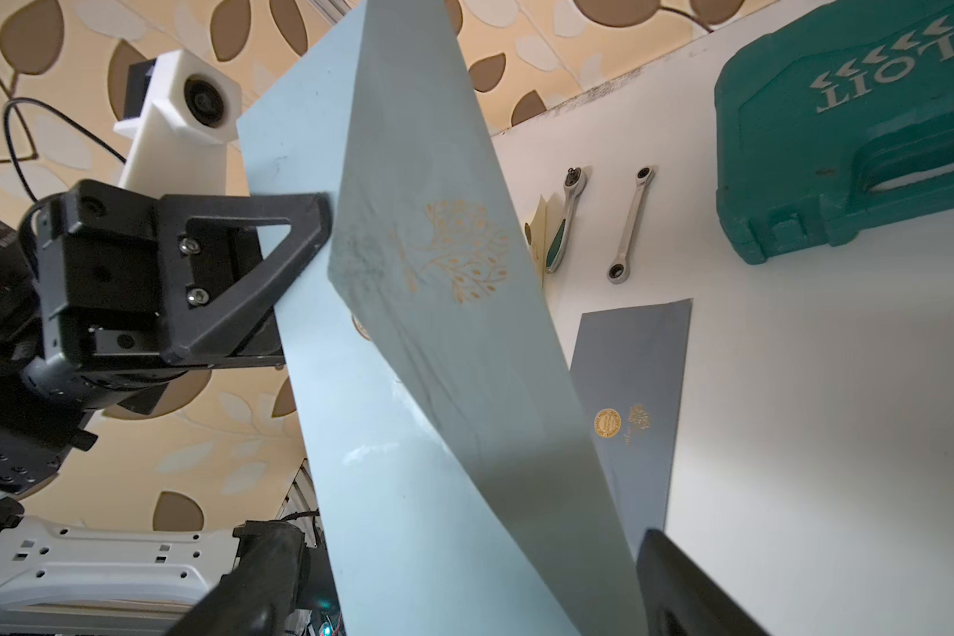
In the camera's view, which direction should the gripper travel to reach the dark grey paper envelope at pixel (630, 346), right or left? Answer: right
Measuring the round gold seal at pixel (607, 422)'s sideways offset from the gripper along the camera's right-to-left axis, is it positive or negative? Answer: negative
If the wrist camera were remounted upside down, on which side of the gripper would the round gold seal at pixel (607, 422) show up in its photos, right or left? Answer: left
